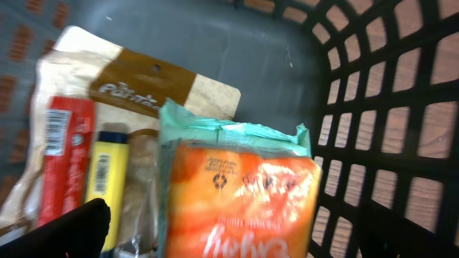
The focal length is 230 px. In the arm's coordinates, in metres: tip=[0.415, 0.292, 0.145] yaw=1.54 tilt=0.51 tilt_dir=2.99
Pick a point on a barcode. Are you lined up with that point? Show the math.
Barcode: pixel (58, 117)
Where the gripper would land: (227, 212)
Gap right in the picture ~ -0.117 m
Gap up in the picture ~ 0.044 m
Picture right, in the arm's axes = (cos(yaw), sin(yaw)) = (cos(1.54), sin(1.54)) = (0.031, 1.000)
Picture up, in the arm's axes = (-sin(yaw), cos(yaw)) = (-1.000, 0.031)
Move = gap right * picture right + gap up * picture up = -0.117 * (0.031, 1.000) + 0.044 * (-1.000, 0.031) = (-0.048, -0.116) m
New position = tip + move = (0.415, 0.292) + (-0.048, -0.116) = (0.367, 0.176) m
Length of the move = sqrt((-0.048)**2 + (-0.116)**2) = 0.126 m
Lined up (within 0.02 m)? 0.126 >= 0.02, so no
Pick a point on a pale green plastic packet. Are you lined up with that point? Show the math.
Pale green plastic packet: pixel (183, 125)
Where the gripper would land: (227, 212)
Gap right in the picture ~ -0.020 m
Gap up in the picture ~ 0.035 m
Picture right, in the arm's axes = (cos(yaw), sin(yaw)) = (cos(1.54), sin(1.54)) = (0.031, 1.000)
Picture up, in the arm's axes = (-sin(yaw), cos(yaw)) = (-1.000, 0.031)
Move = gap right * picture right + gap up * picture up = -0.020 * (0.031, 1.000) + 0.035 * (-1.000, 0.031) = (-0.036, -0.019) m
New position = tip + move = (0.415, 0.292) + (-0.036, -0.019) = (0.379, 0.273) m
Length of the move = sqrt((-0.036)**2 + (-0.019)**2) = 0.041 m
Lined up (within 0.02 m)? 0.041 >= 0.02, so no
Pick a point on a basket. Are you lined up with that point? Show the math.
Basket: pixel (338, 68)
Where the gripper would land: (227, 212)
Gap right in the picture ~ 0.098 m
Gap up in the picture ~ 0.091 m
Picture right, in the arm's axes = (cos(yaw), sin(yaw)) = (cos(1.54), sin(1.54)) = (0.031, 1.000)
Picture up, in the arm's axes = (-sin(yaw), cos(yaw)) = (-1.000, 0.031)
Move = gap right * picture right + gap up * picture up = 0.098 * (0.031, 1.000) + 0.091 * (-1.000, 0.031) = (-0.088, 0.101) m
New position = tip + move = (0.415, 0.292) + (-0.088, 0.101) = (0.327, 0.393) m
Length of the move = sqrt((-0.088)**2 + 0.101**2) = 0.134 m
Lined up (within 0.02 m)? 0.134 >= 0.02, so no
